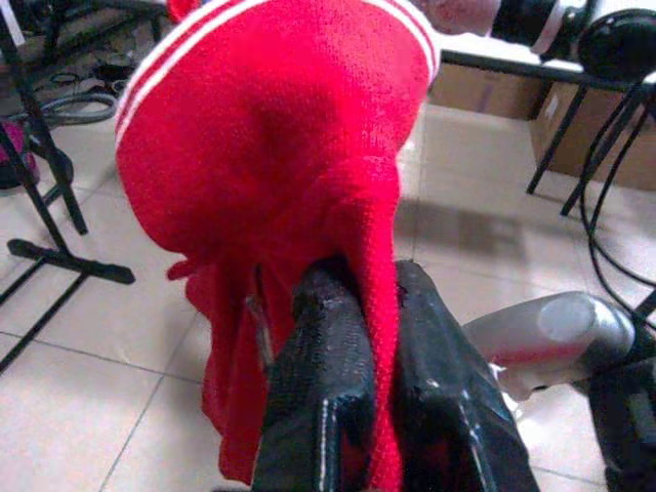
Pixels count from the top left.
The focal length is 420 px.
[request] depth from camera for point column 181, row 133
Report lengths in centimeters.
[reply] 10
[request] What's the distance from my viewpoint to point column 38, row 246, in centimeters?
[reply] 115
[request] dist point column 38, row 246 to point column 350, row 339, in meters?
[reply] 1.36
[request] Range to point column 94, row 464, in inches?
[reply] 33
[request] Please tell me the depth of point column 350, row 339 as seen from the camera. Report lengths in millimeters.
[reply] 62
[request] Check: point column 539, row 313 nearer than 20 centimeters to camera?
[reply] No
